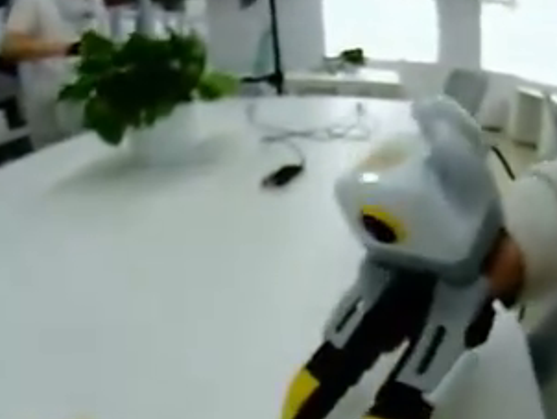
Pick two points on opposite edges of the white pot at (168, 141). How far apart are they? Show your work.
Actual span ≈ 14.5 cm
Opposite edges: (135, 156), (196, 126)
Span in pixels = √((196 - 135)² + (156 - 126)²) = 68 px
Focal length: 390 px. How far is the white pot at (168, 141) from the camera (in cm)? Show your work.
Depth = focal length × actual span / span in pixels = 390 × 14.5 / 68 = 83.2 cm
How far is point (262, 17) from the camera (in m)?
4.629
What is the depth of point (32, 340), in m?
0.328
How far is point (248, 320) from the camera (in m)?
0.340
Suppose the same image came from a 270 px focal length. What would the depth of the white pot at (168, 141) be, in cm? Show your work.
Depth = focal length × actual span / span in pixels = 270 × 14.5 / 68 = 57.6 cm
